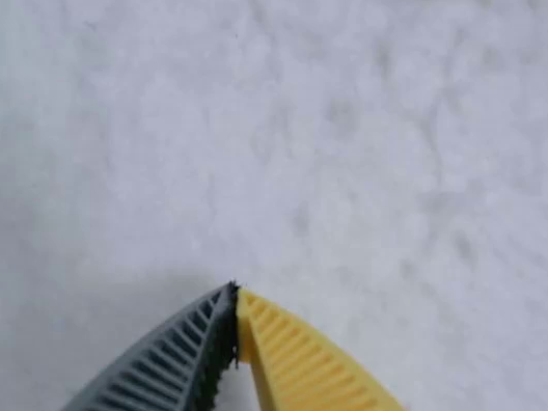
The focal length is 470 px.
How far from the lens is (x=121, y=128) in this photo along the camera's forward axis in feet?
0.50

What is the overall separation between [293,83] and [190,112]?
34 mm

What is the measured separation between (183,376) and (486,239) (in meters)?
0.09

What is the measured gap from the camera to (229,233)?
143 millimetres

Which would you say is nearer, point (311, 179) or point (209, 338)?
point (209, 338)

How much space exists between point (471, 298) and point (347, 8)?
0.310 feet

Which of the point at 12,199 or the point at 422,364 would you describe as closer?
the point at 422,364

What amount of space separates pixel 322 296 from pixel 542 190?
0.07 metres

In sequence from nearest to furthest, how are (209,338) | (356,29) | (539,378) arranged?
(209,338) < (539,378) < (356,29)

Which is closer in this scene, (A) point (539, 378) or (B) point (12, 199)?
(A) point (539, 378)

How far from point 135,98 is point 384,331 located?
0.11 meters

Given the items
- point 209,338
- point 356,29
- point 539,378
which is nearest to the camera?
point 209,338

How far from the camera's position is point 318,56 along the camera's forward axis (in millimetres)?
147

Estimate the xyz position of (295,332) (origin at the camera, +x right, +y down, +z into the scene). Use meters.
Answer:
(0.005, 0.030, 0.110)

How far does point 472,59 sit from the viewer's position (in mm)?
141

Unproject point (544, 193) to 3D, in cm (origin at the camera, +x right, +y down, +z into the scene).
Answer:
(7.5, -0.3, 13.3)

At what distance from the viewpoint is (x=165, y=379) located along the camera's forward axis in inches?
3.61

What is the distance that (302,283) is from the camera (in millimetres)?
138

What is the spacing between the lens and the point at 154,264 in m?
0.14

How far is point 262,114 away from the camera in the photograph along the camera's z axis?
0.15 meters

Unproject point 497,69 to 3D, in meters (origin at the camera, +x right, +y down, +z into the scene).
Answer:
(0.065, -0.040, 0.140)

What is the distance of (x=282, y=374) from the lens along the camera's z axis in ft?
0.32
